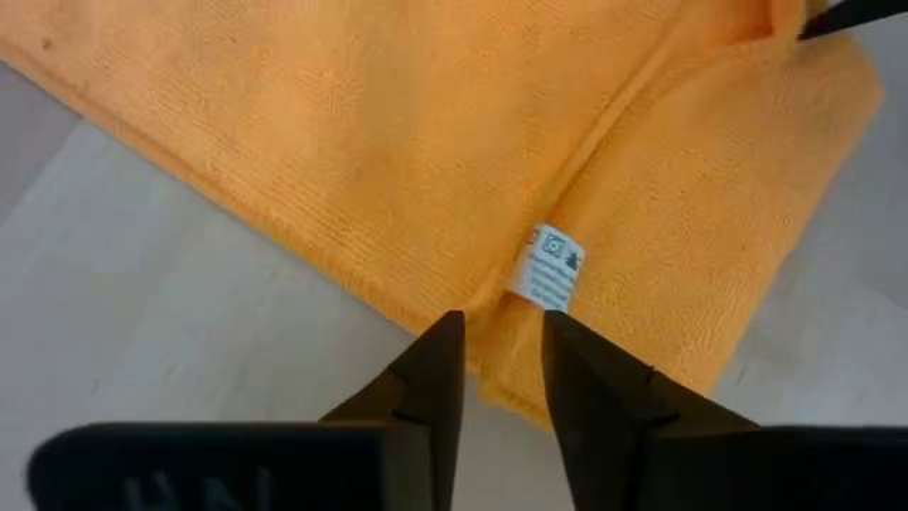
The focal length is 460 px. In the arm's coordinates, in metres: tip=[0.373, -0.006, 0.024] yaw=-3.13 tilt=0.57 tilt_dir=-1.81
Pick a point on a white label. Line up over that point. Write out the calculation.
White label: pixel (549, 260)
Where the gripper would land: (480, 342)
Gap right in the image ≈ 0.016 m
Gap up in the image ≈ 0.021 m
Image right, in the arm's axes = (cos(yaw), sin(yaw)) = (cos(-3.13), sin(-3.13)) = (-1.000, -0.012)
Image up, in the arm's axes = (-sin(yaw), cos(yaw)) = (0.012, -1.000)
Move = gap right × image right + gap up × image up = 0.016 × (-1.000, -0.012) + 0.021 × (0.012, -1.000) = (-0.016, -0.021) m
Goal = tip + move = (0.373, -0.006) + (-0.016, -0.021) = (0.357, -0.027) m
Length of the move = √((-0.016)² + (-0.021)²) = 0.026 m
Lined up before the move (within 0.02 m)? 0.026 ≥ 0.02, so no
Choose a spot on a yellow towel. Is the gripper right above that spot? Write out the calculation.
Yellow towel: pixel (399, 128)
Where the gripper would land: (480, 342)
Gap right in the image ≈ -0.024 m
Gap up in the image ≈ 0.065 m
Image right, in the arm's axes = (cos(yaw), sin(yaw)) = (cos(-3.13), sin(-3.13)) = (-1.000, -0.012)
Image up, in the arm's axes = (-sin(yaw), cos(yaw)) = (0.012, -1.000)
Move = gap right × image right + gap up × image up = -0.024 × (-1.000, -0.012) + 0.065 × (0.012, -1.000) = (0.025, -0.065) m
Goal = tip + move = (0.373, -0.006) + (0.025, -0.065) = (0.398, -0.071) m
Length of the move = √(0.025² + (-0.065)²) = 0.070 m
Lined up (within 0.02 m)? 0.070 ≥ 0.02, so no
